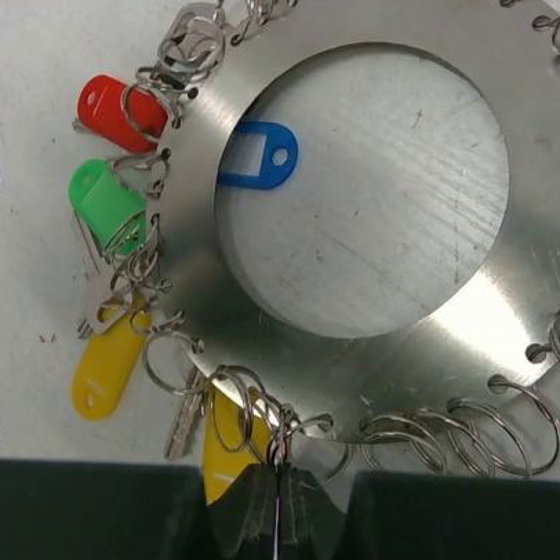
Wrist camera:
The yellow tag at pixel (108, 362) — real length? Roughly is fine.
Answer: 4 centimeters
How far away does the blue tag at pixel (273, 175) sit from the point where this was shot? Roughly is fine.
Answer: 17 centimeters
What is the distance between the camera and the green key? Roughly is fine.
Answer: 19 centimeters
